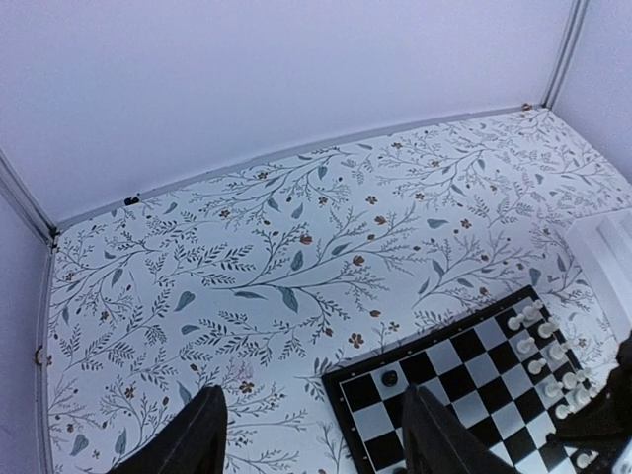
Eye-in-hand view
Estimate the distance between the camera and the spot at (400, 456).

The spot at (400, 456) sits about 0.258 metres away.

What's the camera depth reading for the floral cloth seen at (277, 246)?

0.436 metres or so.

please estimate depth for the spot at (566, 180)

0.508 metres or so.

